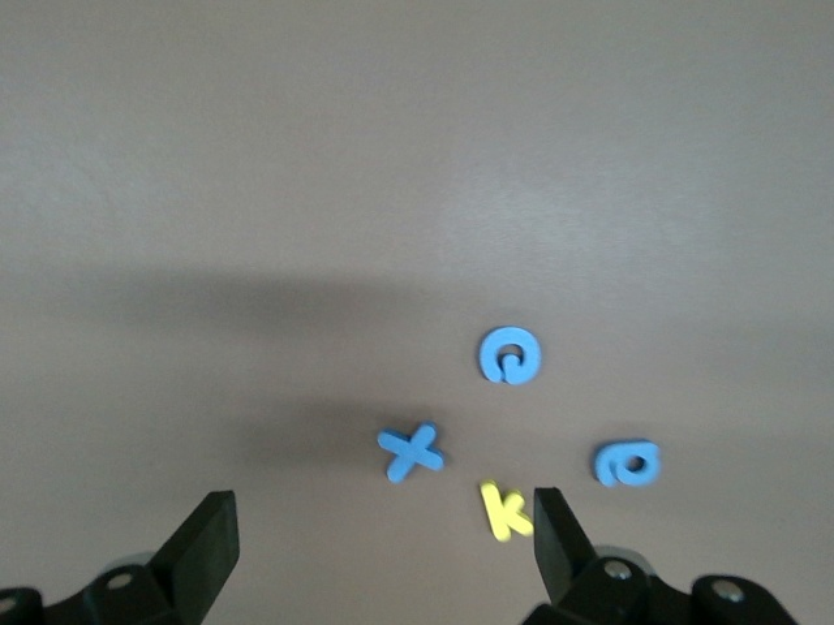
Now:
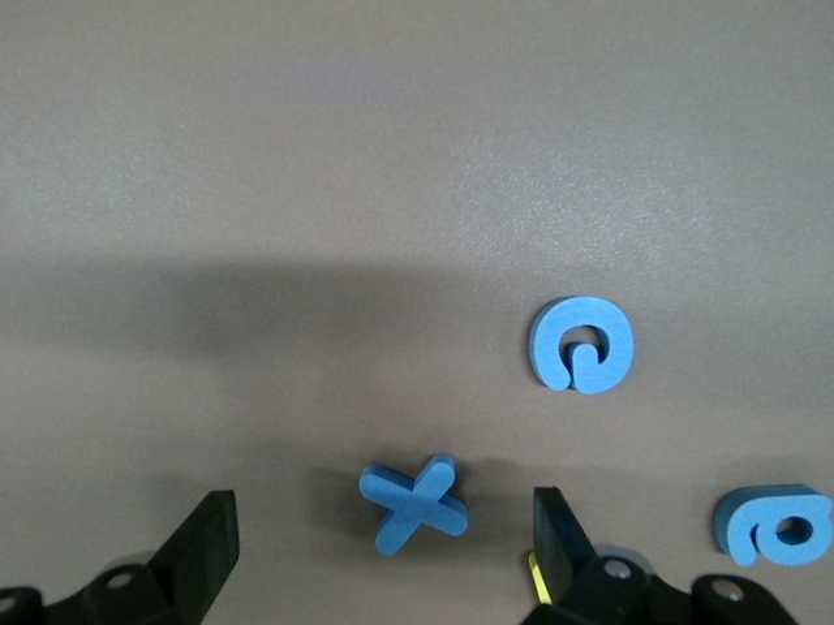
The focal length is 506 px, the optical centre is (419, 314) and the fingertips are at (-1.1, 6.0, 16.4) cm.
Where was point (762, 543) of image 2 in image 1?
[619, 473]
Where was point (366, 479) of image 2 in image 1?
[381, 436]
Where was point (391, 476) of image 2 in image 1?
[396, 434]
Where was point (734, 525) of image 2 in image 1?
[603, 463]
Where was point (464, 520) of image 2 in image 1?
[440, 460]
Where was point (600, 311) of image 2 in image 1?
[520, 336]
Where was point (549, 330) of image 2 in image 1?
[489, 346]
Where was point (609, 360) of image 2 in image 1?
[526, 364]
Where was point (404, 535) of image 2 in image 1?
[405, 470]
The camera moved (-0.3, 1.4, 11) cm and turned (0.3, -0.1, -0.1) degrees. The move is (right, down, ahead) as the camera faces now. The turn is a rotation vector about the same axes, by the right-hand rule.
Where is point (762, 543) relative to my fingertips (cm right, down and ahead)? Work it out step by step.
In image 1: (619, 473)
Lens distortion: small
With the camera's turn undone = (619, 473) rotated by (-0.3, 0.1, 0.1) degrees = (620, 476)
Shift in x = 620 − 762 = -142 px
Pixels from centre = 620 − 419 = 201 px
Depth = (focal length × move right − pixels from centre × move ahead) / shift = (506 × (-0.3) − 201 × 11) / (-142) = (-151.8 − 2211) / (-142) = -2362.8 / (-142) = 16.6 cm
Right of the camera ≈ 11.4 cm
Down from the camera ≈ 7.6 cm
Offset = (right, down, depth) − fingertips = (11.4, 7.6, 16.6) − (-1.1, 6.0, 16.4) = (12.5, 1.6, 0.2) cm
Would closing now pinch that exact spot? no
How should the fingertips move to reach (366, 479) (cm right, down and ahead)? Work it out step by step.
In image 1: (381, 436)
Lens distortion: small
With the camera's turn undone = (381, 436) rotated by (-0.3, 0.1, 0.1) degrees = (382, 439)
Shift in y = 439 − 479 = -40 px
Pixels from centre = 439 − 314 = 125 px
Depth = (focal length × move down − pixels from centre × move ahead) / shift = (506 × 1.4 − 125 × 11) / (-40) = (708.4 − 1375) / (-40) = -666.6 / (-40) = 16.7 cm
Right of the camera = (x − centre x) × depth / focal length = (366 − 419) × 16.7 / 506 = -1.7 cm
Down from the camera = (y − centre y) × depth / focal length = (479 − 314) × 16.7 / 506 = 5.4 cm
Offset = (right, down, depth) − fingertips = (-1.7, 5.4, 16.7) − (-1.1, 6.0, 16.4) = (-0.6, -0.6, 0.3) cm
Would closing now pinch that exact spot? yes
